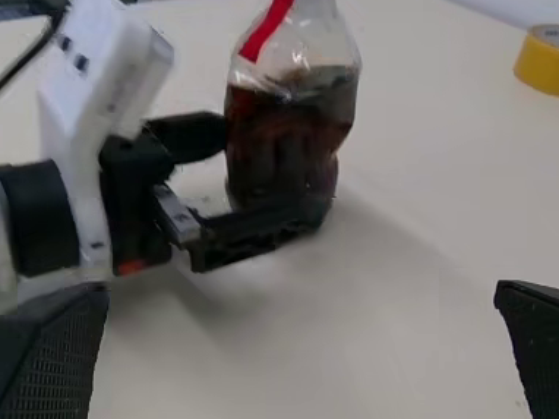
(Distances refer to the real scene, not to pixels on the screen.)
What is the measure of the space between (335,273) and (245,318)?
5.9cm

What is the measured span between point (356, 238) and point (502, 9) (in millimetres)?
460

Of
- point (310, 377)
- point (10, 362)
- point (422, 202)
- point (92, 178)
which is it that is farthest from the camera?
point (422, 202)

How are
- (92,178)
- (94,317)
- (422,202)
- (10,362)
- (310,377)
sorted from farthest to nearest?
1. (422,202)
2. (310,377)
3. (92,178)
4. (94,317)
5. (10,362)

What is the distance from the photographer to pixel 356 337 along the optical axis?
0.272 metres

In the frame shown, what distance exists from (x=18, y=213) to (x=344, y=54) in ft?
0.514

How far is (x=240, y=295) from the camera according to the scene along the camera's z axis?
0.284 metres

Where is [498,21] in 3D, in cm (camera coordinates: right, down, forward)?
(23.9, -20.6, 65.5)

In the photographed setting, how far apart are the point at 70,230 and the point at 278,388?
4.32 inches

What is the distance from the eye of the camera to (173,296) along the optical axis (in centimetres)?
27.7

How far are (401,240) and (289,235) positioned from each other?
0.083 meters

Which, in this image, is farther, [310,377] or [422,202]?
[422,202]

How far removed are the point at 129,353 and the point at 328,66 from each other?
155mm

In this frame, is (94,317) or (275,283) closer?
(94,317)

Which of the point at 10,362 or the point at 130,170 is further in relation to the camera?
the point at 130,170

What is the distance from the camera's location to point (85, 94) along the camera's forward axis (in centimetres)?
18.9

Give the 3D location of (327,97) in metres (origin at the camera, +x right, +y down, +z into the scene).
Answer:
(0.021, -0.050, 0.265)

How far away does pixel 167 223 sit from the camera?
0.736 feet

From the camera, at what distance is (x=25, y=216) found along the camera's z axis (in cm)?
20.1

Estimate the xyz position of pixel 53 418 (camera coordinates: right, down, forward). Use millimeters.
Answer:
(-30, 28, 73)

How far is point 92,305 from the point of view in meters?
0.091

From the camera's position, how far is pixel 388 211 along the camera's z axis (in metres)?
0.353

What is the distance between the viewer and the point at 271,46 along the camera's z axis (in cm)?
25.6
